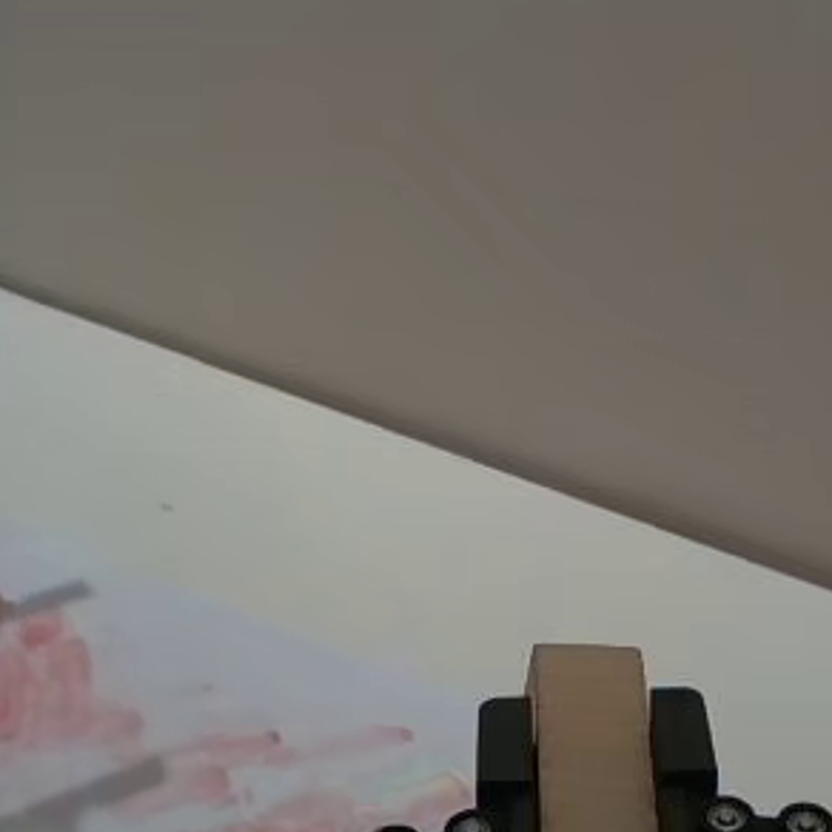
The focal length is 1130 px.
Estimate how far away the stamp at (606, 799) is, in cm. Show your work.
Physical size ≈ 1.6 cm
Endpoints: (536, 803), (655, 797)
Apparent size = √((655 - 536)² + (803 - 797)²) = 119 px
Depth = focal length × physical size / apparent size = 1130 × 1.6 / 119 = 15.2 cm
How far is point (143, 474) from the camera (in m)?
0.427
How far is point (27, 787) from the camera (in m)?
0.306
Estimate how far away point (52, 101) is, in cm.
46.5
